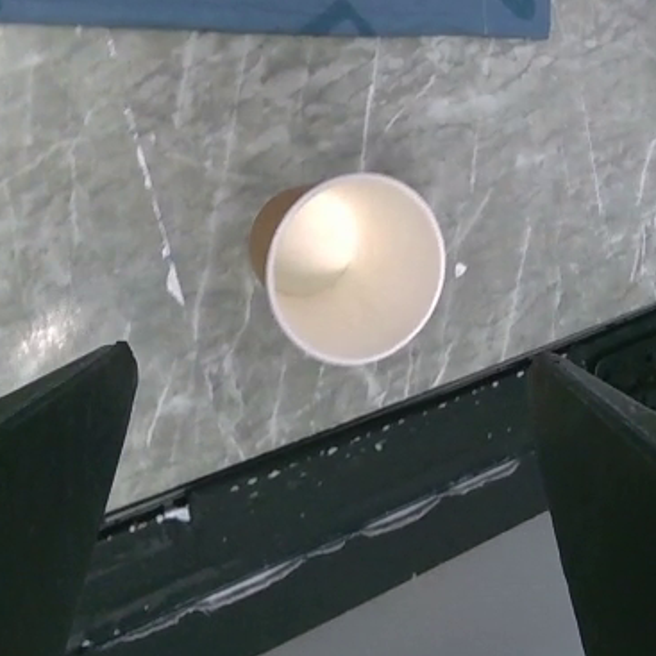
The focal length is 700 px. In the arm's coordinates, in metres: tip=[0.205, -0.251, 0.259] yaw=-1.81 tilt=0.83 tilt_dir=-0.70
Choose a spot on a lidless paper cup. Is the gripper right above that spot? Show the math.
Lidless paper cup: at (356, 267)
Going straight down, the gripper lands at: (145, 244)
Offset right in the image ~ 0.116 m
Offset up in the image ~ -0.015 m
Image right, in the arm's axes = (cos(yaw), sin(yaw)) = (cos(-1.81), sin(-1.81)) = (-0.237, -0.972)
Image up, in the arm's axes = (-sin(yaw), cos(yaw)) = (0.972, -0.237)
Move = offset right * image right + offset up * image up = 0.116 * (-0.237, -0.972) + (-0.015) * (0.972, -0.237) = (-0.042, -0.109) m
Goal = tip + move = (0.205, -0.251) + (-0.042, -0.109) = (0.163, -0.360) m
Length of the move = sqrt((-0.042)**2 + (-0.109)**2) = 0.117 m
Lined up (within 0.02 m)? 0.117 >= 0.02, so no
